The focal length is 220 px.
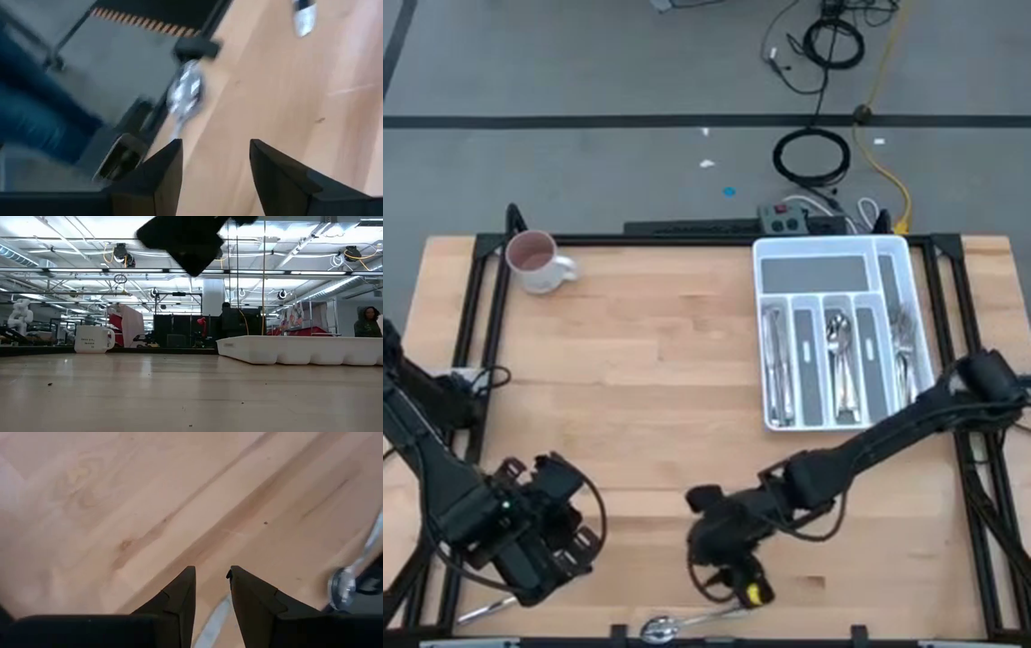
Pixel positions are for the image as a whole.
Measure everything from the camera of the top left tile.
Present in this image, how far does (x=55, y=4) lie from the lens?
2.19 metres

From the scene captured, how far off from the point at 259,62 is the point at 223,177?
0.13 meters

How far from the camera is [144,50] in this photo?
4.969ft

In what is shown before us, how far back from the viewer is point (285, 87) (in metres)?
0.21

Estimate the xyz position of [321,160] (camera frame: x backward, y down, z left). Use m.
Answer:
(-0.173, 0.044, -0.108)

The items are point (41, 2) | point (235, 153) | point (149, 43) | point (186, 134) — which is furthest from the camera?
point (41, 2)

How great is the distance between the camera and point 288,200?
6.9 centimetres

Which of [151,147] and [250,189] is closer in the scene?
[250,189]

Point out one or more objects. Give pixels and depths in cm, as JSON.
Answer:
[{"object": "wooden table", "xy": [302, 109], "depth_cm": 19.7}]

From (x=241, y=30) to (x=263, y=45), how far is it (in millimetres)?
37

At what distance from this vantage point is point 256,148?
95 millimetres

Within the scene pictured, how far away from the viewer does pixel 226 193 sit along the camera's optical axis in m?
0.18

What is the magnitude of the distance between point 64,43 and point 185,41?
1.94 meters

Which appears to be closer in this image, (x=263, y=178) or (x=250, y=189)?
(x=263, y=178)

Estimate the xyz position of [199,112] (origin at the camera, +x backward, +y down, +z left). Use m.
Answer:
(-0.224, 0.005, -0.009)

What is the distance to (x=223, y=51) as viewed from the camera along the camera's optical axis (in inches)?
9.90

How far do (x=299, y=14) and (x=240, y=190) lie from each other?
208 millimetres

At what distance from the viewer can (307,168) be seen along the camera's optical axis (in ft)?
0.24
